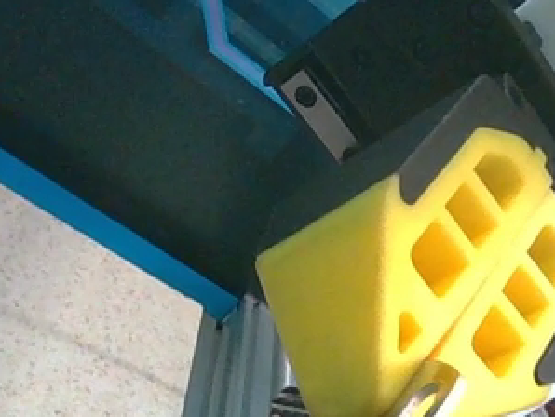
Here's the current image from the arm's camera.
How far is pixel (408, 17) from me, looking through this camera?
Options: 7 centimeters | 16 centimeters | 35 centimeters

16 centimeters

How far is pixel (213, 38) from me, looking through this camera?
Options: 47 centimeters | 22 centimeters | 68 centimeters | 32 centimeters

68 centimeters

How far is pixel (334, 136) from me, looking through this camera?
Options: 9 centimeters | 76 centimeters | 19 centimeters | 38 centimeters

19 centimeters

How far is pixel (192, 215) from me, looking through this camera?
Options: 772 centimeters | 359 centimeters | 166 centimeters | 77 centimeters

77 centimeters

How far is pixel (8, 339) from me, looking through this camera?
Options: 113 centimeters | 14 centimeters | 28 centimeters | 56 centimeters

56 centimeters

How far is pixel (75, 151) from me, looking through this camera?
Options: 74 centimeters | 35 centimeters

74 centimeters

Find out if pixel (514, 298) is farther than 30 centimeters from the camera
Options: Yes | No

No

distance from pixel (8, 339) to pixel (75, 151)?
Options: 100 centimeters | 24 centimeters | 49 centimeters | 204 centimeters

24 centimeters

